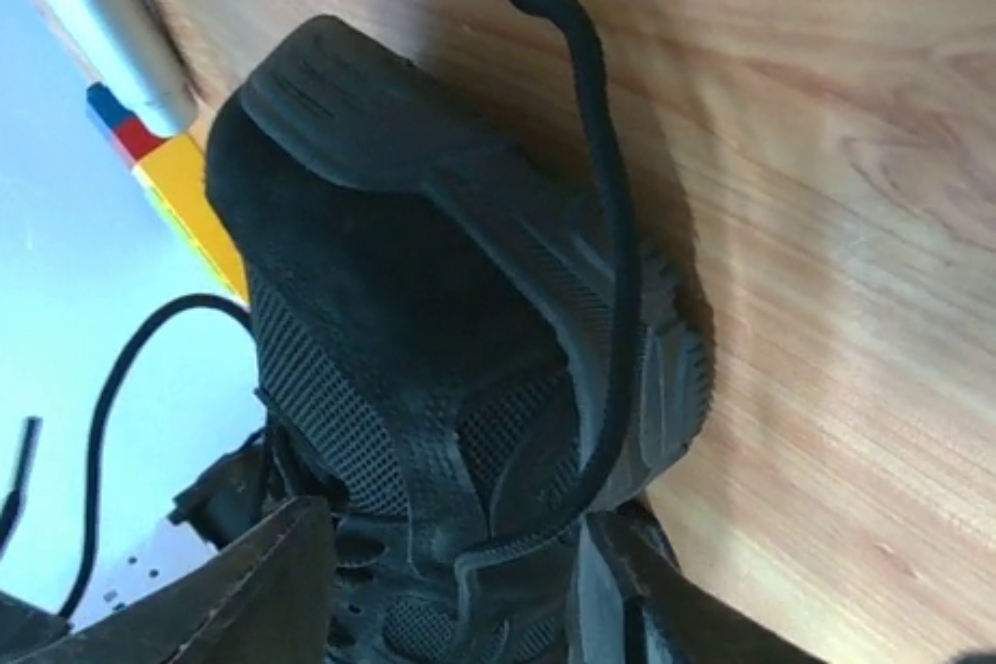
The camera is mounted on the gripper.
**Seen from the reverse side of a transparent slide of this photo, which side of the yellow block located at [173, 169] is the shoe located at [427, 255] on: right or left?**
left

**Seen from the camera, to align the gripper with the yellow block located at [173, 169], should I move the yellow block located at [173, 169] right or left?**
right

**Is it correct to say that the shoe located at [427, 255] sits nearer to the camera than the yellow block located at [173, 169]?**
yes

